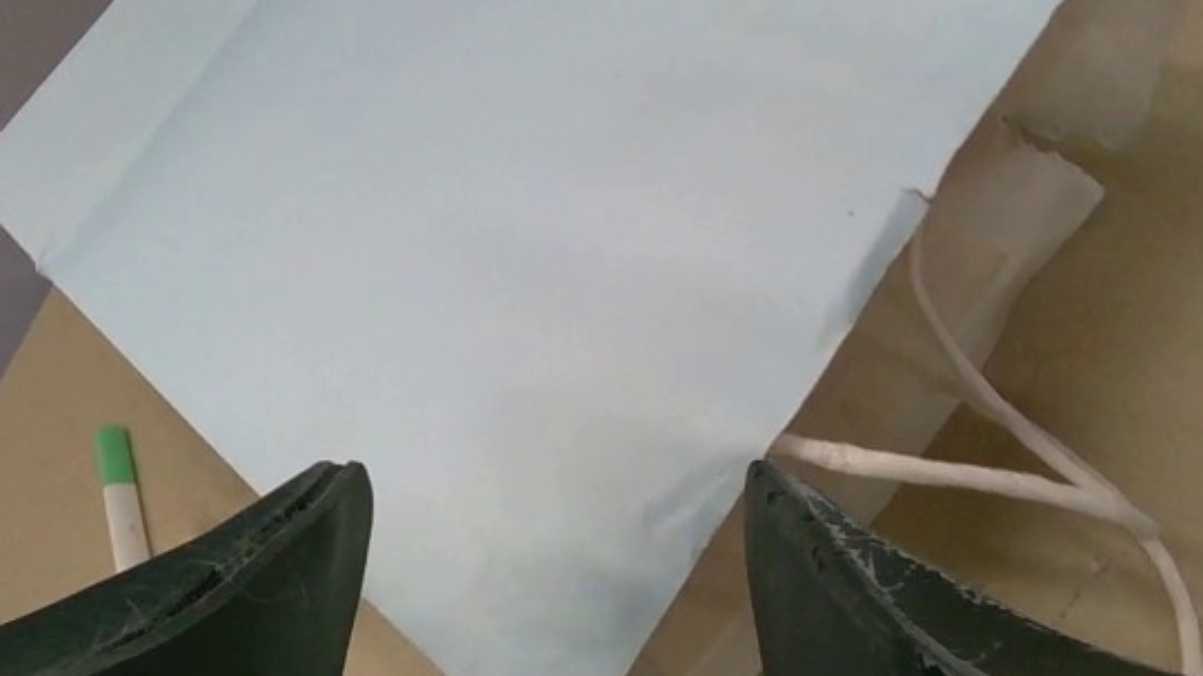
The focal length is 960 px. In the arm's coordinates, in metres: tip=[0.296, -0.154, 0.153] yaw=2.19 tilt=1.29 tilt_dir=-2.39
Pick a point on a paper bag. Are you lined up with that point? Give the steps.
Paper bag: at (472, 161)
Spot straight below the gripper: (641, 525)
Gap right in the image ≈ -0.039 m
Gap up in the image ≈ 0.088 m
Image right, in the arm's axes = (cos(yaw), sin(yaw)) = (cos(2.19), sin(2.19)) = (-0.580, 0.814)
Image up, in the arm's axes = (-sin(yaw), cos(yaw)) = (-0.814, -0.580)
Move = gap right × image right + gap up × image up = -0.039 × (-0.580, 0.814) + 0.088 × (-0.814, -0.580) = (-0.049, -0.083) m
New position = tip + move = (0.296, -0.154) + (-0.049, -0.083) = (0.247, -0.237) m
Distance to move = √((-0.049)² + (-0.083)²) = 0.096 m
Lined up (within 0.02 m)? 0.096 ≥ 0.02, so no
